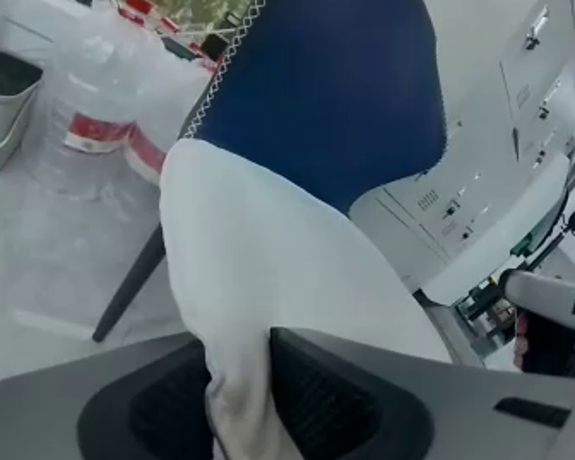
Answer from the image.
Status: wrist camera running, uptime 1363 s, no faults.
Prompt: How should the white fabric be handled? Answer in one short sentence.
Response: Pinch it firmly and lift it slowly so it doesn't snag on anything.

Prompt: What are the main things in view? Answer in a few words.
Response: White cloth, navy chair, plastic-wrapped packs, white cabinets

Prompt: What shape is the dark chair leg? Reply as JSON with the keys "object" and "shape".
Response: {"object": "chair leg", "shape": "long, thin and tapered"}

Prompt: Give an estimate of the distance between the backrest @ (326, 60) and the spot at pixel (375, 163). (Unit: inches) Just the number.
Response: 9.0

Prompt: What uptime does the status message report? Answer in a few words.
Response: 1363 s

